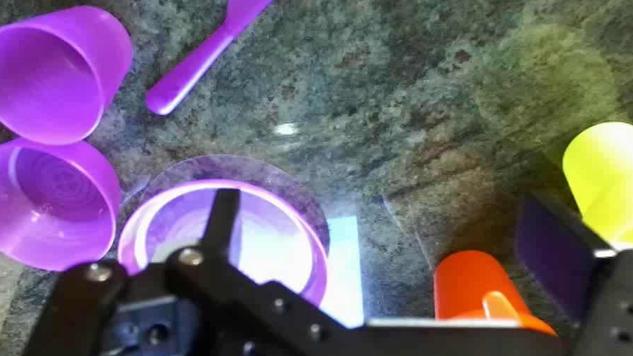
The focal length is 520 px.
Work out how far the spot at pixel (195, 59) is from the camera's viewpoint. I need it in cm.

approx. 36.0 cm

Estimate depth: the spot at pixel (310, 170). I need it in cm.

approx. 41.4 cm

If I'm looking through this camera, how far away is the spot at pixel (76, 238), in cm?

approx. 43.8 cm

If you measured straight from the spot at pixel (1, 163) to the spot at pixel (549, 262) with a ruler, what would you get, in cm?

approx. 41.0 cm

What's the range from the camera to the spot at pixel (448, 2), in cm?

approx. 34.1 cm

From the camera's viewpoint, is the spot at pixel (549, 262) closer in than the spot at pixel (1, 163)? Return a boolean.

true

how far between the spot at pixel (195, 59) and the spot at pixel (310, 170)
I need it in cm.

approx. 12.5 cm

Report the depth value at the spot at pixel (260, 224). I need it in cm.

approx. 44.2 cm

